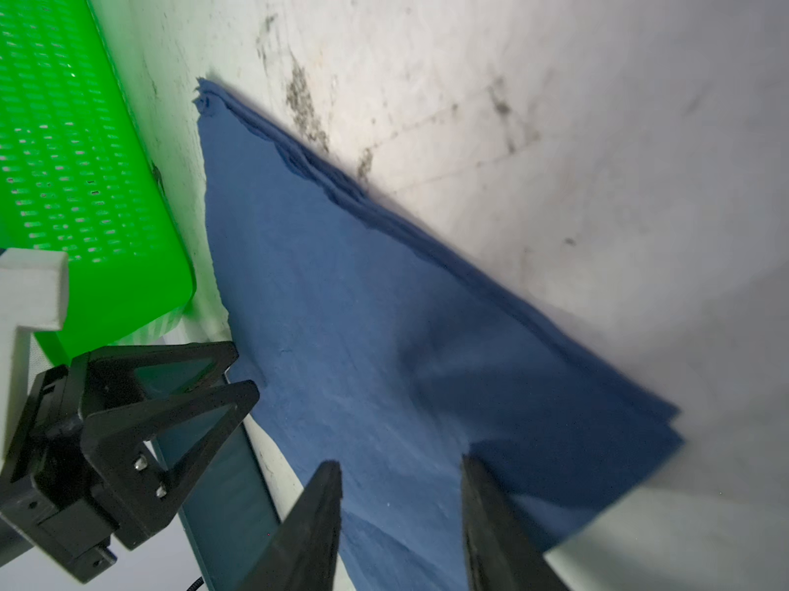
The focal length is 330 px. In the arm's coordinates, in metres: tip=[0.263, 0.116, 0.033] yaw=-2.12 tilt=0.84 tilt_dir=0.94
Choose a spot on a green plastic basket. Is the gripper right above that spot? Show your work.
Green plastic basket: pixel (25, 93)
Going straight down, the gripper lands at: (426, 447)
Offset right in the picture ≈ -0.359 m
Offset up in the picture ≈ 0.112 m
Picture right, in the arm's axes = (cos(yaw), sin(yaw)) = (cos(-2.12), sin(-2.12)) = (-0.522, -0.853)
Picture up, in the arm's axes = (-sin(yaw), cos(yaw)) = (0.853, -0.522)
Move = offset right × picture right + offset up × picture up = -0.359 × (-0.522, -0.853) + 0.112 × (0.853, -0.522) = (0.283, 0.248) m
Target = tip + move = (0.263, 0.116) + (0.283, 0.248) = (0.546, 0.364) m
Distance to move = √(0.283² + 0.248²) = 0.376 m
Lined up (within 0.02 m)? 0.376 ≥ 0.02, so no
